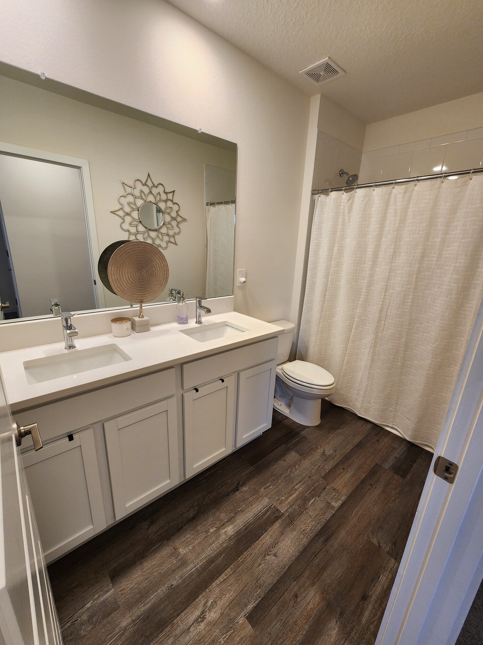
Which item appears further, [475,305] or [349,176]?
[349,176]

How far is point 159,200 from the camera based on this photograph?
5.10 feet

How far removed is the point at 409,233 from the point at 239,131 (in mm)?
1305

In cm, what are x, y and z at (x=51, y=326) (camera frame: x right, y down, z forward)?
(-91, 2, 130)

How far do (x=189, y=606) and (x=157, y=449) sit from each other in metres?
0.59

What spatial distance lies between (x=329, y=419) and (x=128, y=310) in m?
1.72

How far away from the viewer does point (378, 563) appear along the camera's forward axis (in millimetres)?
1209

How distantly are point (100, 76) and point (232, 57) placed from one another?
855mm

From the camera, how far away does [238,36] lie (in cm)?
155

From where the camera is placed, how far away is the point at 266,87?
1.83 m

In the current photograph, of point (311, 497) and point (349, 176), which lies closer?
point (311, 497)

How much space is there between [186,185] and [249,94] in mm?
757

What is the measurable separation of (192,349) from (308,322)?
4.65ft

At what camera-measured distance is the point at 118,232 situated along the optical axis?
1442mm

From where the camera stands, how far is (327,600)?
1.08m

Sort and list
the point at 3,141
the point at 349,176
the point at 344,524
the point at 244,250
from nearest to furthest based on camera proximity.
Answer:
the point at 3,141 → the point at 344,524 → the point at 244,250 → the point at 349,176

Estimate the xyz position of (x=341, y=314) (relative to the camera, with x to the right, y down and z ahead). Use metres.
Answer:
(0.81, -0.06, 2.19)

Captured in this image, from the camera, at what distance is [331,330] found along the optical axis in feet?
7.58

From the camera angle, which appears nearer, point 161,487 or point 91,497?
point 91,497

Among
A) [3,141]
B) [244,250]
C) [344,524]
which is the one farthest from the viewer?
[244,250]

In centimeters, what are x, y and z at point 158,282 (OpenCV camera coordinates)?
(-48, -23, 158)

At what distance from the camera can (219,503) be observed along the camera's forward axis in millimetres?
1444

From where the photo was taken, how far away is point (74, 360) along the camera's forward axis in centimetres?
127
